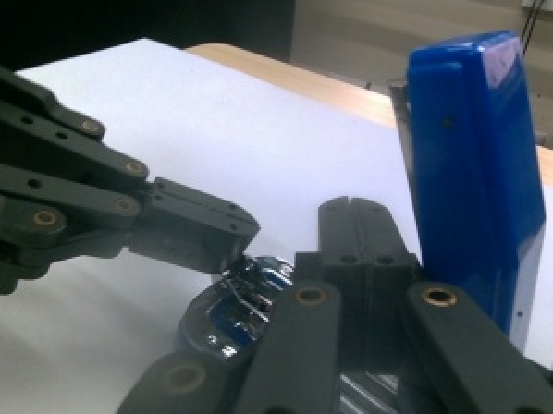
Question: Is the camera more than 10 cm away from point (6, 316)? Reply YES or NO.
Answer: YES

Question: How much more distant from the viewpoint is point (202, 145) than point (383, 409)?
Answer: roughly 17.7 cm

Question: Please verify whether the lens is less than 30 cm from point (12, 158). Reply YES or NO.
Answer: YES

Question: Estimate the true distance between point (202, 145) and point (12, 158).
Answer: roughly 15.8 cm

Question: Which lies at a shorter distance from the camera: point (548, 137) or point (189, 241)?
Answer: point (189, 241)

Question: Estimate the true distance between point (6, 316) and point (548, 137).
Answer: roughly 140.2 cm

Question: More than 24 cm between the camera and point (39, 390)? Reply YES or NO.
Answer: NO

